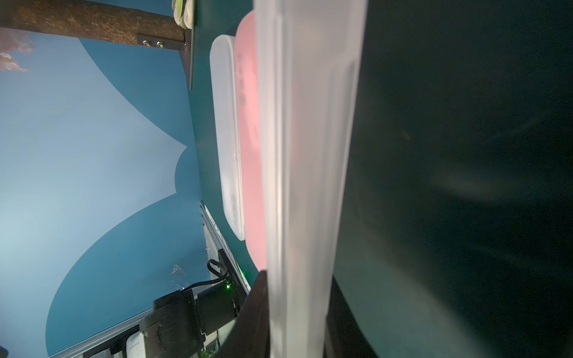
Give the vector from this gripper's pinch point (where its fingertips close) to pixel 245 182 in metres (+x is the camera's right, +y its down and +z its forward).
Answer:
(-0.040, -0.038, 0.098)

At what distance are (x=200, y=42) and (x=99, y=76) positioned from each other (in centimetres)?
28.0

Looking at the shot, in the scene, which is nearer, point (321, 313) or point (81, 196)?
point (321, 313)

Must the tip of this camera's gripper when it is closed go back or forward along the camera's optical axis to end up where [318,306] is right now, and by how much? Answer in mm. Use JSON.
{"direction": "back", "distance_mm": 32}

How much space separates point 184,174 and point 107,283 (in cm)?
32.8

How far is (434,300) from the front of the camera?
8.0cm

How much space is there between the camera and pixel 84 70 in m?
0.410

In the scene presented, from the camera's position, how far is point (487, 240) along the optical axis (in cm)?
6.3

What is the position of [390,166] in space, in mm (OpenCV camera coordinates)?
(44, -1, 86)

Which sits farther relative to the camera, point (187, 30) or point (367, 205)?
point (187, 30)

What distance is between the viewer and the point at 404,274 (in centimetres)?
8.9

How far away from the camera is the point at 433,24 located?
66mm

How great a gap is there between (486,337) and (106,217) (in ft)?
2.187

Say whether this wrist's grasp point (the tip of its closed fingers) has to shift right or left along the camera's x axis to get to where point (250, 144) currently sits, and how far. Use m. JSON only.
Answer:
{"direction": "left", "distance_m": 0.031}

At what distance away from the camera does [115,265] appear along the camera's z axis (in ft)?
1.734

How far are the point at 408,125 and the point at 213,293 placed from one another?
39.7 cm

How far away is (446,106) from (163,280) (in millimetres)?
767

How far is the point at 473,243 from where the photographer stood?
0.218 feet

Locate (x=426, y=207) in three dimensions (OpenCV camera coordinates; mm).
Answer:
(53, 14, 77)

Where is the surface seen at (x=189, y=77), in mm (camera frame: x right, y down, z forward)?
(-209, -181, 430)

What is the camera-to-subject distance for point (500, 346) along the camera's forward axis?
0.213ft

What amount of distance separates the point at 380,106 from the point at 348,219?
0.187 feet

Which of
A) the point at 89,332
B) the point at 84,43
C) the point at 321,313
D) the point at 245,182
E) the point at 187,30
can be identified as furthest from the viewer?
the point at 89,332

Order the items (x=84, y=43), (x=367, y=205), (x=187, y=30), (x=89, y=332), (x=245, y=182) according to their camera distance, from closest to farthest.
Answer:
(x=367, y=205)
(x=245, y=182)
(x=187, y=30)
(x=84, y=43)
(x=89, y=332)

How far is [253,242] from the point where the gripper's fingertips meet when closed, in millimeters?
114

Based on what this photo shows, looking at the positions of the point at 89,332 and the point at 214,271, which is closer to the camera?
the point at 214,271

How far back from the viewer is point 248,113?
0.162 m
